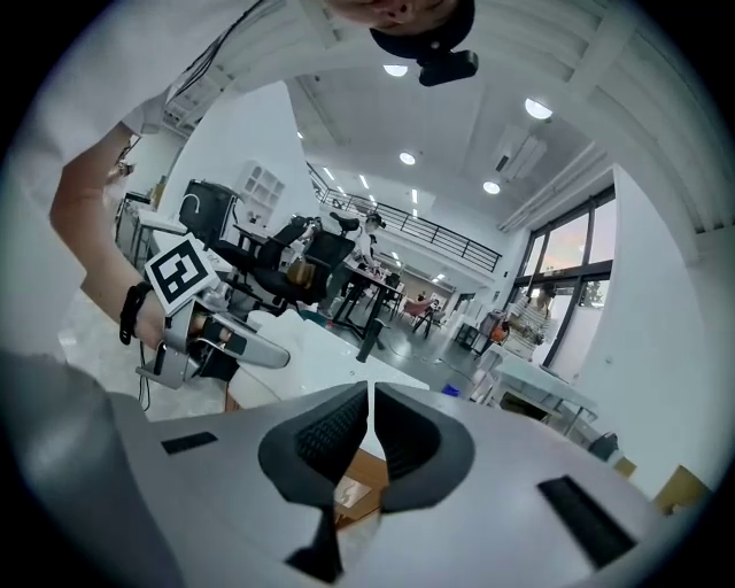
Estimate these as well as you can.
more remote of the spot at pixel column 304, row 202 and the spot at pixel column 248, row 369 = spot at pixel column 304, row 202
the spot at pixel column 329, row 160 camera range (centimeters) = 663
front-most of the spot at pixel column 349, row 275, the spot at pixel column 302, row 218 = spot at pixel column 302, row 218
